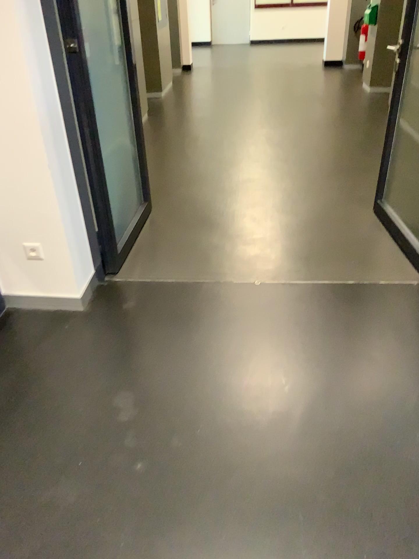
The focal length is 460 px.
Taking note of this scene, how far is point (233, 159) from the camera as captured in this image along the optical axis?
430 cm

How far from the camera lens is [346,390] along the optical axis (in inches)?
73.7

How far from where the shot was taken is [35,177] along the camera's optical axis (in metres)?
2.06

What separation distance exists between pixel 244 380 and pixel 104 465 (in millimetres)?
646

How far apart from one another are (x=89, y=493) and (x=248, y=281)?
4.57 ft

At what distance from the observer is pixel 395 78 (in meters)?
2.87

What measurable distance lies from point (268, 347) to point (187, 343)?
37cm

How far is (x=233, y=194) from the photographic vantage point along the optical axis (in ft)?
11.8

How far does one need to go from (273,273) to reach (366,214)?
1.02 metres

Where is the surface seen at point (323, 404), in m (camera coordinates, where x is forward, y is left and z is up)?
(1.82, -0.44, -0.49)

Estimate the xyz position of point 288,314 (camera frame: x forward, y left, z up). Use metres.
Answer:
(2.32, -0.39, -0.18)

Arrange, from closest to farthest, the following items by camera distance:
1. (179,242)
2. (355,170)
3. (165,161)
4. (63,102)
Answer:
(63,102), (179,242), (355,170), (165,161)

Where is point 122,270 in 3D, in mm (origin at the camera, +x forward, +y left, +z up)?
(2740, 520, 42)

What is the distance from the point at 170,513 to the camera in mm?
1469

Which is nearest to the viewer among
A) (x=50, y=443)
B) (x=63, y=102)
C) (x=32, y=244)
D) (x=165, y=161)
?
(x=50, y=443)

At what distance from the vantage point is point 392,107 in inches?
114

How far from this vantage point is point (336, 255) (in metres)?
2.76

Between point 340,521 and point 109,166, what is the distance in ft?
7.65

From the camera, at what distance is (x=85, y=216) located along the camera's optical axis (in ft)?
7.95

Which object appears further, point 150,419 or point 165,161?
point 165,161

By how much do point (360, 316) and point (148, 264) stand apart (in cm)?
124

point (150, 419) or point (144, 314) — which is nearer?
point (150, 419)

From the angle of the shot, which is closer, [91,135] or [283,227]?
[91,135]
